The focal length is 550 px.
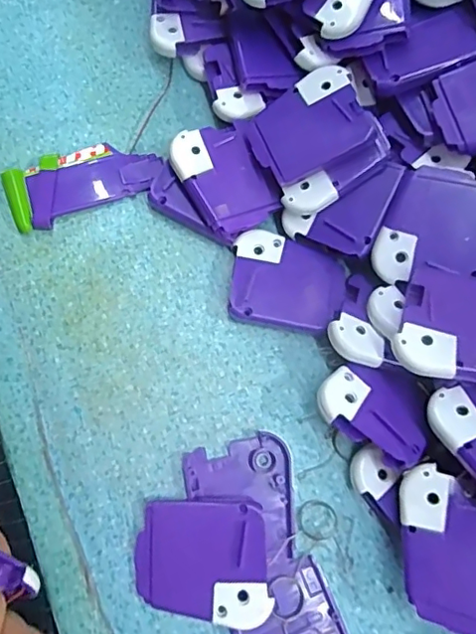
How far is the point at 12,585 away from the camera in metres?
0.205

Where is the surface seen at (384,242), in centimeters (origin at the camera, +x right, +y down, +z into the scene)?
(7.5, -4.1, 29.0)

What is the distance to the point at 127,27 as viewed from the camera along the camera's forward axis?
0.336 meters

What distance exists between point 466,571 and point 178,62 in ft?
1.013

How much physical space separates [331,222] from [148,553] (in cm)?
19.1

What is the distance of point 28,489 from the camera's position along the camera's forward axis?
27.9cm

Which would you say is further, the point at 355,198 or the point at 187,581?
the point at 355,198

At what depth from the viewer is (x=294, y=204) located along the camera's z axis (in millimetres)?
296

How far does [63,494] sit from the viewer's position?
281 millimetres

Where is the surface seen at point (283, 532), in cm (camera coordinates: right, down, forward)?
(2.0, 10.1, 28.8)

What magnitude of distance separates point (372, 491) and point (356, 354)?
65mm

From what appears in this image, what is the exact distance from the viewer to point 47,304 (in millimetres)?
297

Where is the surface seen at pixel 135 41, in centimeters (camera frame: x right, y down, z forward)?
(-6.7, -18.1, 33.4)

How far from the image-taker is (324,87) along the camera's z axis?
28.6 centimetres

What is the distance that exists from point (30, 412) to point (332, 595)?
17.2 centimetres

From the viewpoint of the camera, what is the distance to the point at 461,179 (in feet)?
0.918

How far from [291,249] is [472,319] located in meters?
0.097

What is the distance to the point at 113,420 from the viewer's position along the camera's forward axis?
29.1 cm

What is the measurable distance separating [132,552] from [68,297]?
132 millimetres

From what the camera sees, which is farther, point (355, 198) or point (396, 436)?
point (355, 198)
